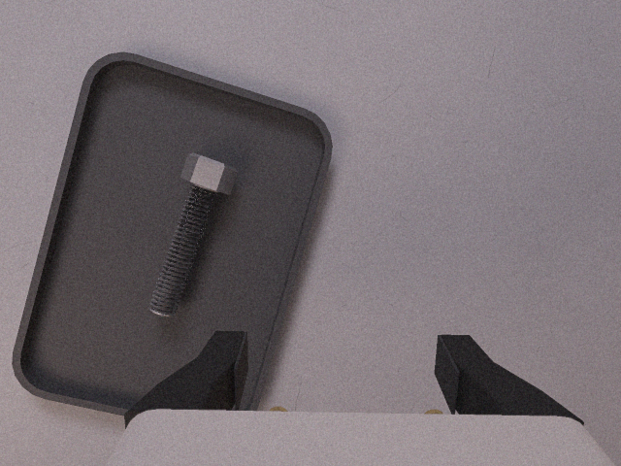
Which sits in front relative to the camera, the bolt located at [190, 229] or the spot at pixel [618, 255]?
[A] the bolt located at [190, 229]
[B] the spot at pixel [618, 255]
A
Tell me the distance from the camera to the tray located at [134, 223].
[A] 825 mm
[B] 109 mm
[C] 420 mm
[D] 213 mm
D
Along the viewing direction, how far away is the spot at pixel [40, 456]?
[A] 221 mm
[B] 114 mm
A
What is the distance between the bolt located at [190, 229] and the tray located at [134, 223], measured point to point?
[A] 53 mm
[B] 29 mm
B
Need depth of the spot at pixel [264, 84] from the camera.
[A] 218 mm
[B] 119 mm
A
